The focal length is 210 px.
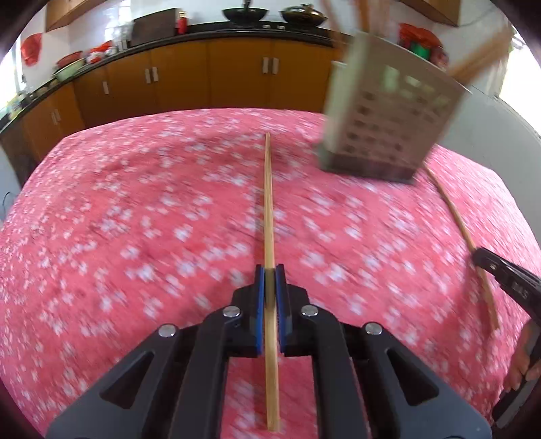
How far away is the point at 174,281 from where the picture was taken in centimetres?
11.7

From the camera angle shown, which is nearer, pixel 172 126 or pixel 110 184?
pixel 110 184

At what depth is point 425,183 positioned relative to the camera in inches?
8.40

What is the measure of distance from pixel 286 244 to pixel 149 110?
1547 millimetres

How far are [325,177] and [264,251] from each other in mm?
102

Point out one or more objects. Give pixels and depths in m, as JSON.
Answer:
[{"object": "perforated grey utensil holder", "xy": [381, 121], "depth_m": 0.156}, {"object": "pink flowered tablecloth", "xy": [135, 220], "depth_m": 0.142}, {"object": "wooden chopstick", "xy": [267, 202], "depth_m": 0.156}]

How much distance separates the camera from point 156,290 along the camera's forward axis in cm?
11.1

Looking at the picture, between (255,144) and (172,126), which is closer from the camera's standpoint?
(255,144)

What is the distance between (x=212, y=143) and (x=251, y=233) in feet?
0.414

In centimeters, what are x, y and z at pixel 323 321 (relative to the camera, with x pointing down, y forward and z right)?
(3.9, 7.1, 2.1)

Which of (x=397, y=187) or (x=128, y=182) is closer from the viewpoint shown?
(x=128, y=182)

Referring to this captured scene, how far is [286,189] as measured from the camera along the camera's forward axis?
0.175 meters

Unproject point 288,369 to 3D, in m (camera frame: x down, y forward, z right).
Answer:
(0.080, 0.091, 0.010)

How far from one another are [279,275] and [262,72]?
1330 mm

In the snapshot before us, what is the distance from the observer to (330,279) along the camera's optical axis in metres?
0.127

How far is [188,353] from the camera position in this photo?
6.1 centimetres

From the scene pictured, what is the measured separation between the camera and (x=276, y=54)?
37.51 inches

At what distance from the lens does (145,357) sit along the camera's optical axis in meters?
0.050
